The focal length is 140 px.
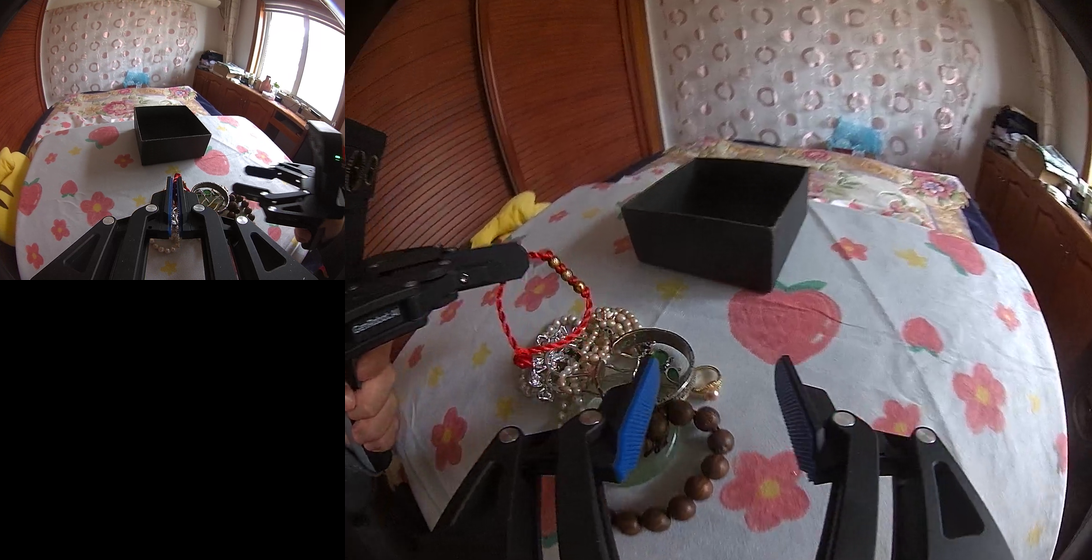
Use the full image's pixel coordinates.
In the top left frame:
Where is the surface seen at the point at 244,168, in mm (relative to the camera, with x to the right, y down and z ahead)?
(155, 61, 264)

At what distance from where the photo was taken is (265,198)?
12.1 cm

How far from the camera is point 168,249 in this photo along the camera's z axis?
0.129m

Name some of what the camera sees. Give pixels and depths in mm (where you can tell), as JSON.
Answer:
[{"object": "black box", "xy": [170, 134]}, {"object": "yellow plush", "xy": [6, 171]}, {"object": "strawberry-print cloth", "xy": [89, 173], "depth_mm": 206}]

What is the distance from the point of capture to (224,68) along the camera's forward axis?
60.79 inches

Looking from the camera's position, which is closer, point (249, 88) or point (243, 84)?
point (249, 88)

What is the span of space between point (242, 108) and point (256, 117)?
0.222 meters

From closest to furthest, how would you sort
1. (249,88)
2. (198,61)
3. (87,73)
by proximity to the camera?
(249,88) < (87,73) < (198,61)

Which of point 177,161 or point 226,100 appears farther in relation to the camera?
point 226,100

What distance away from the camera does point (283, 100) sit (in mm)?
1171

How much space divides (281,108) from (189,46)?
5.312 ft

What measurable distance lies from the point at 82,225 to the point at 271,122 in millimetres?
1483

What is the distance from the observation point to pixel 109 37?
1.341 meters

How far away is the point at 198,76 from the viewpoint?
81.87 inches

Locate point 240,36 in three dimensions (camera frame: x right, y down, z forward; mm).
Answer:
(1034, -1624, 1493)

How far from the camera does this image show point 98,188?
188mm

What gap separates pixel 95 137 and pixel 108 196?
0.524ft

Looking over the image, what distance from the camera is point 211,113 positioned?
44.86 inches
